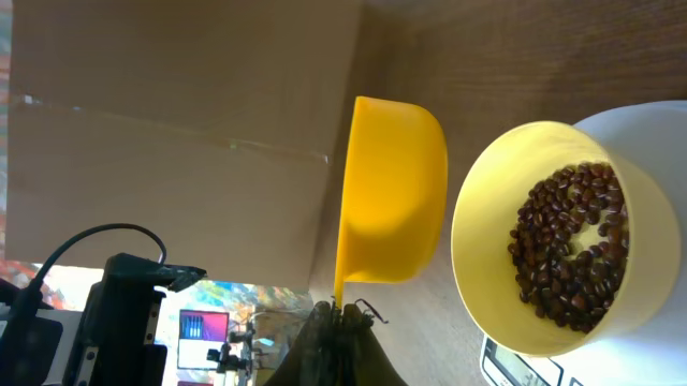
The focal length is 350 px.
Question: Which way, right or left, should you tell someone standing in front of the camera and facing it to turn so the white scale seen at (638, 358) is straight ahead?
Answer: Left

Question: Would the white scale seen at (638, 358) sit on the left once the photo is rotated through 180 degrees?
Answer: Yes

